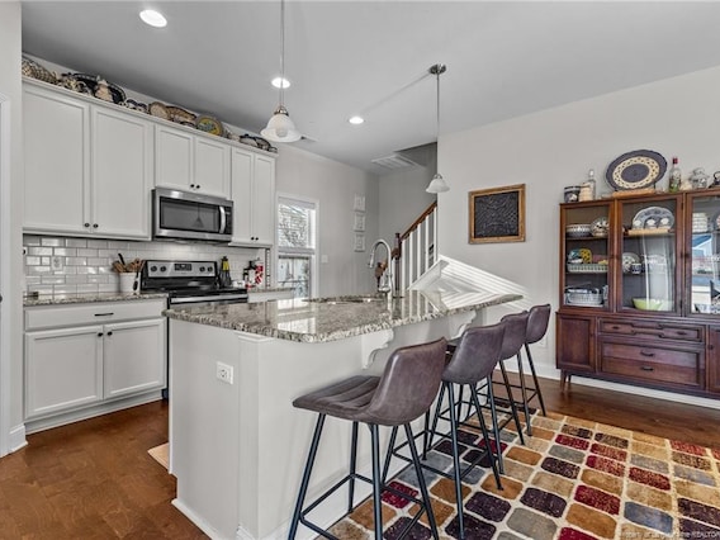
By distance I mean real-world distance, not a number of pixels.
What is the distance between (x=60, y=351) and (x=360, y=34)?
117 inches

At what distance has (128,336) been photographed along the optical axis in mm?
2848

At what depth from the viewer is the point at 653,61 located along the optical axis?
3012 mm

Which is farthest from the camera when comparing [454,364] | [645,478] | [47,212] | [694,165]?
[694,165]

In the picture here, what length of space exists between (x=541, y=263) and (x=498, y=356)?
241cm

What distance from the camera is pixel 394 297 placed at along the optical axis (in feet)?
8.77

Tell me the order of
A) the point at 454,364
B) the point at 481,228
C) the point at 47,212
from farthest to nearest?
1. the point at 481,228
2. the point at 47,212
3. the point at 454,364

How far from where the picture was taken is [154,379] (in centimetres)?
301

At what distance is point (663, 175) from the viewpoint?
10.8 feet

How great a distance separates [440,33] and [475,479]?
9.09 ft

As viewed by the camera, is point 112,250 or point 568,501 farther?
point 112,250

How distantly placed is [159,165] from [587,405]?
4.16 meters

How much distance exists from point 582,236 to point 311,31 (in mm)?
2912

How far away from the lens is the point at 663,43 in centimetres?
277

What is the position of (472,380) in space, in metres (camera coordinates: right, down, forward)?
(0.52, 0.51, 1.76)

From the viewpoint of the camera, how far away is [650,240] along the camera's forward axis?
10.8 feet

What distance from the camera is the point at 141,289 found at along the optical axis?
3387 millimetres

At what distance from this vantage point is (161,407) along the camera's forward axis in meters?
2.98

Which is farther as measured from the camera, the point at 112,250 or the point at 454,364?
the point at 112,250

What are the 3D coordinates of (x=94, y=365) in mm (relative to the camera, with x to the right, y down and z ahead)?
(-1918, 691, 2670)

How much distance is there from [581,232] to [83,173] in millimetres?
4252

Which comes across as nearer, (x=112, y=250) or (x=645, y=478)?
(x=645, y=478)

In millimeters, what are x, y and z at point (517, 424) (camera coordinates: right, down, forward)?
(967, 947, 2348)
